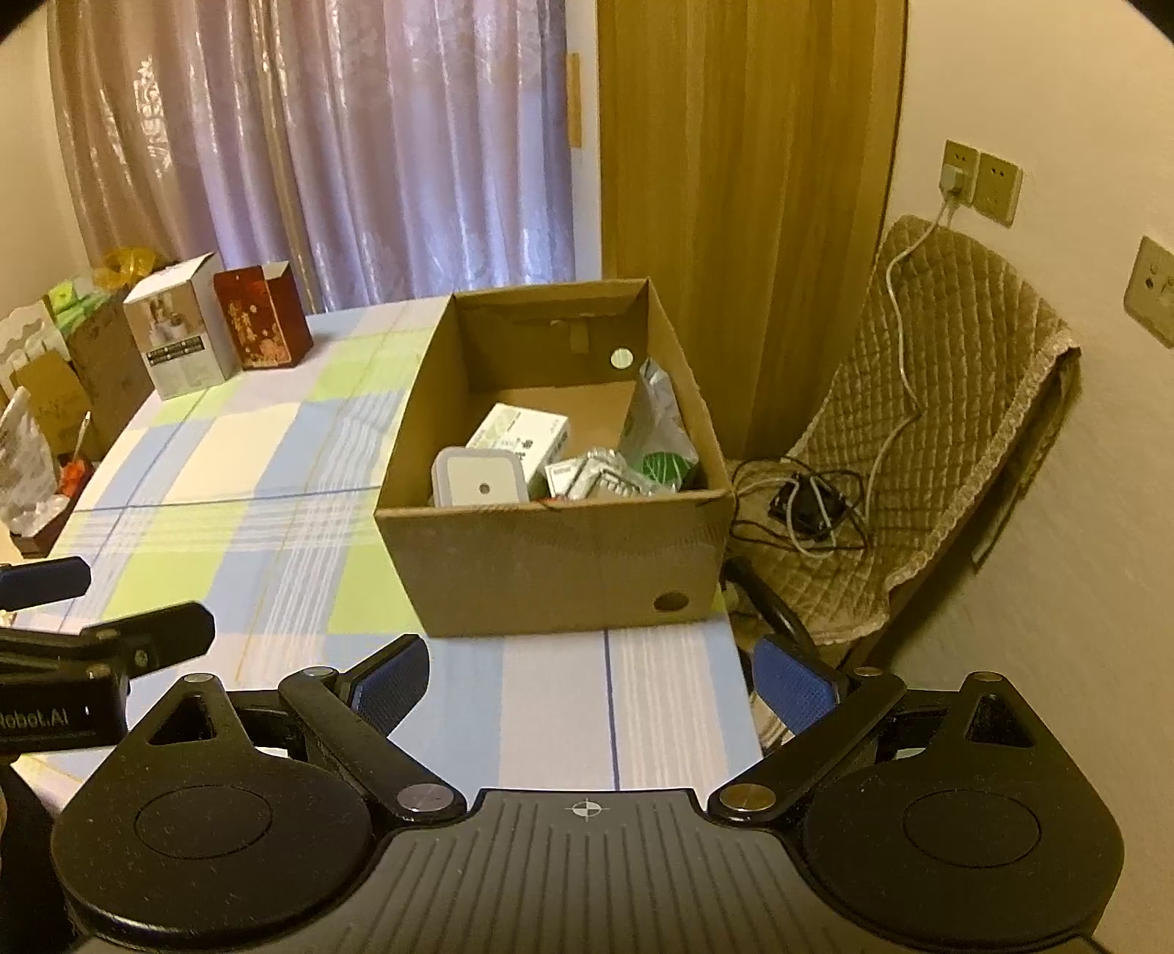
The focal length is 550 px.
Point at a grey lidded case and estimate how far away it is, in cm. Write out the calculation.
Pixel: (478, 481)
Edge pixels: (431, 478), (524, 475)
Size in pixels = √((524 - 431)² + (478 - 475)²) = 93 px
Physical size ≈ 6.5 cm
Depth = focal length × physical size / size in pixels = 550 × 6.5 / 93 = 38.4 cm
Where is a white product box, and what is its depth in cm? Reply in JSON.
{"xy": [187, 326], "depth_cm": 60.0}
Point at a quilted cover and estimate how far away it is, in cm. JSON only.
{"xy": [932, 410], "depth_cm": 63.0}
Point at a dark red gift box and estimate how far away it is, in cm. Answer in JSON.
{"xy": [265, 315], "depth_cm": 62.7}
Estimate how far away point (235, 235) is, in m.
1.30
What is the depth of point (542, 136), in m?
1.28
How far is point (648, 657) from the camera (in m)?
0.37
